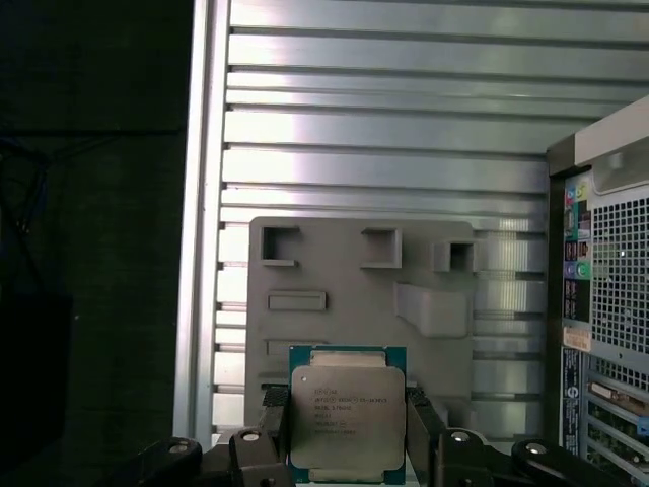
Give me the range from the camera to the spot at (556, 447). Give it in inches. approx. 4.2 inches
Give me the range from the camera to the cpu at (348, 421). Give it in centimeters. approx. 14.9 centimeters
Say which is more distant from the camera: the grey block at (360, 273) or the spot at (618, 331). the grey block at (360, 273)
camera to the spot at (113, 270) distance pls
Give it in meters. approx. 1.238 meters
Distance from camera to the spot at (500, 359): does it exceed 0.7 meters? no
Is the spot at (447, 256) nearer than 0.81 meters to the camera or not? yes
